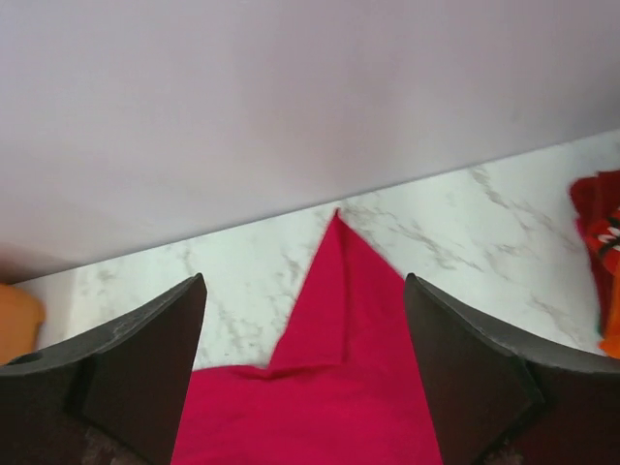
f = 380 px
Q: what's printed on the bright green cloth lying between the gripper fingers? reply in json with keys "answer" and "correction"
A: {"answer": null, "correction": "the cloth between the fingers is red, not green, and no print is visible on it"}
Q: Estimate depth: the dark red t-shirt at column 589, row 203.
A: 36.8 cm.
Q: The point at column 56, row 401 or the point at column 601, row 308, farther from camera?
A: The point at column 601, row 308.
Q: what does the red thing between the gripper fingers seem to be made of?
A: soft fabric
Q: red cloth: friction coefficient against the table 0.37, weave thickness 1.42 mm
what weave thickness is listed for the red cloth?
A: the red cloth's weave thickness is listed as 1.42 mm.
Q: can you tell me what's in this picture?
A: a gripper's two dark fingers are over a piece of red fabric on a white marble-patterned surface, with a pale wall behind and orange and red items at the edges.
